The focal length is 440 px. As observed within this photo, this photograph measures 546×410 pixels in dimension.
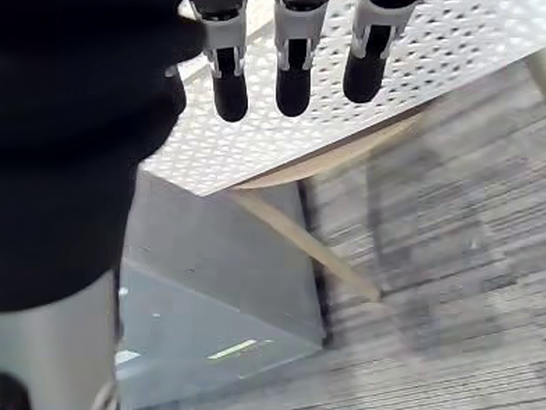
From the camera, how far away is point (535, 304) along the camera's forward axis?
58.1 centimetres

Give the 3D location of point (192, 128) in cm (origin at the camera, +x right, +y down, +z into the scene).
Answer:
(-6.1, -5.8, 32.8)

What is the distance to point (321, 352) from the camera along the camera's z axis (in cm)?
71.6

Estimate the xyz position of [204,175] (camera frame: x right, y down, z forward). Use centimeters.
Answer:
(-6.1, -2.7, 38.4)

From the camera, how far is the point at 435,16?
251 mm

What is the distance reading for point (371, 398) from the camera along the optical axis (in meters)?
0.65

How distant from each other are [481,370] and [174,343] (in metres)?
0.39

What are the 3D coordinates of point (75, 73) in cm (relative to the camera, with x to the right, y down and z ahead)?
(-2.2, -1.5, 4.6)

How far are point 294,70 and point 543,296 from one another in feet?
1.82

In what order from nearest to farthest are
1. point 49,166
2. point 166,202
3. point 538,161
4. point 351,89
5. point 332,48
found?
point 49,166 < point 351,89 < point 332,48 < point 166,202 < point 538,161

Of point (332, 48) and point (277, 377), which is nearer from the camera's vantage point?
point (332, 48)

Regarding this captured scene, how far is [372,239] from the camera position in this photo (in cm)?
74.2

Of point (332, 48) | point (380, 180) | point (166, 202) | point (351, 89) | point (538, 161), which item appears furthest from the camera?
point (380, 180)

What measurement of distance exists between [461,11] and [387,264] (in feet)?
1.66

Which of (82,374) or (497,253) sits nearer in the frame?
(82,374)

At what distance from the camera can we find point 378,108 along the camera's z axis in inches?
12.53

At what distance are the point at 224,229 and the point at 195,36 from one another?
0.55 metres

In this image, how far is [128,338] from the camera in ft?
1.92

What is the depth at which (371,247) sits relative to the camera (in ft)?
2.42

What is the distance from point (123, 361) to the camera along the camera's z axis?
2.161 feet

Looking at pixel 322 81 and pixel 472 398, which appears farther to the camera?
pixel 472 398

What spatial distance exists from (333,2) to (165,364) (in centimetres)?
60.8

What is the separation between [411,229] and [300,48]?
2.012ft
